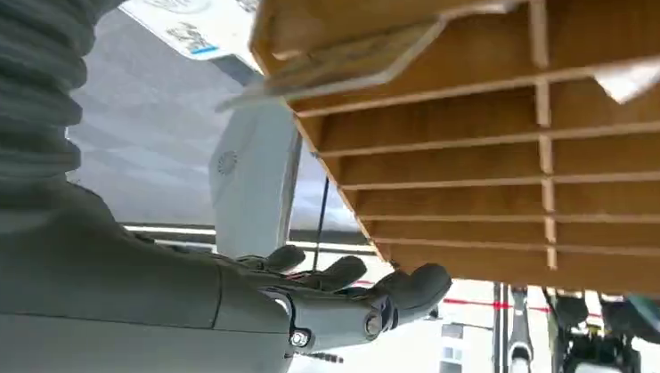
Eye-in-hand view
<question>Find the real distance, not the image one, between the point at (519,201) and the point at (506,52). Answer in centimetres. Number only.</question>
<answer>8.0</answer>
<question>What is the Euclidean distance between the point at (267,35) and the point at (504,38)? Answer in centimetres. Number only.</question>
<answer>9.0</answer>
<question>Work out how far the point at (519,201) is from the camera's viewpoint. Answer in centimetres. Number only.</question>
<answer>18.3</answer>
<question>Estimate depth: the point at (549,46). Answer in centimetres. Number only.</question>
<answer>12.6</answer>
<question>Find the depth of the point at (506,52). Answer in centimetres. Number only.</question>
<answer>13.3</answer>
<question>Please report the distance between the lens and the point at (267,35). Answer in centimetres. Number only.</question>
<answer>15.6</answer>
<question>Quick one: the point at (344,43) or the point at (371,203), which is farther out from the camera?</question>
<answer>point at (371,203)</answer>
<question>is the camera less than 20 cm away from the point at (504,38)</question>
<answer>Yep.</answer>
